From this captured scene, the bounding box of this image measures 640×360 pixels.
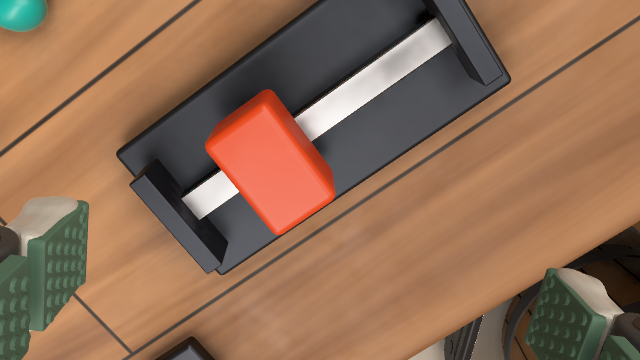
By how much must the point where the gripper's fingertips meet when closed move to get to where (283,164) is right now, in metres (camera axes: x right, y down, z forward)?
(-0.015, -0.031, 0.101)

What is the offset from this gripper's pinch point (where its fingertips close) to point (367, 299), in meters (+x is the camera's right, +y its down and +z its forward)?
(0.029, 0.049, 0.201)

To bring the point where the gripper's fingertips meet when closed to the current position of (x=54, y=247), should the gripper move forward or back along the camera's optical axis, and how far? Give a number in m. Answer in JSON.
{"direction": "back", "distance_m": 0.027}

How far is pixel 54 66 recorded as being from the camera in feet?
0.983

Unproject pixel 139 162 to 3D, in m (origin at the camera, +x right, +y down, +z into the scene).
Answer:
(-0.094, -0.009, 0.299)

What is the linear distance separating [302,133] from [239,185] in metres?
0.042

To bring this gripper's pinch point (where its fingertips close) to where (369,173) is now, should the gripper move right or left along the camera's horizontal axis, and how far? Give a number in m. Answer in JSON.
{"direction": "right", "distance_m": 0.027}

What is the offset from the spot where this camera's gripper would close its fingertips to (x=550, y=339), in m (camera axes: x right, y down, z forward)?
(0.057, 0.015, -0.006)

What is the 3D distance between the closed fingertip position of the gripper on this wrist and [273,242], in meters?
0.190

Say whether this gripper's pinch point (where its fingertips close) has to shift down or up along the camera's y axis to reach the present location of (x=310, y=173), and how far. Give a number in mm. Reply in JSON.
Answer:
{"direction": "up", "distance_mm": 27}

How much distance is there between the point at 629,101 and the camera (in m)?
0.313

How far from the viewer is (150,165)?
0.286m

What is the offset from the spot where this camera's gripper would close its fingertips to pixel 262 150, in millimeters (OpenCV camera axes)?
(-24, -37, 99)

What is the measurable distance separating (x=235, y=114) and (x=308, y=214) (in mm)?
56

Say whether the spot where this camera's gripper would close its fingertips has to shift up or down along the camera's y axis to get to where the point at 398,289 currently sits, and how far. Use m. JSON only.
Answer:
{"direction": "down", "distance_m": 0.042}

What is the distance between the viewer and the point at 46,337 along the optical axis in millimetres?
352

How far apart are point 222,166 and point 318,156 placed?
1.93 inches

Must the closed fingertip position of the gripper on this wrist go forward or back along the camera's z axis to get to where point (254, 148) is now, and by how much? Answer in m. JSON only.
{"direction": "forward", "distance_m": 0.099}

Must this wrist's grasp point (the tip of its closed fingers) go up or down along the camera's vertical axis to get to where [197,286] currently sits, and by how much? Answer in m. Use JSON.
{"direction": "down", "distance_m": 0.040}

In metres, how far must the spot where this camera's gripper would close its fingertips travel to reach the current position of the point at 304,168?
0.106
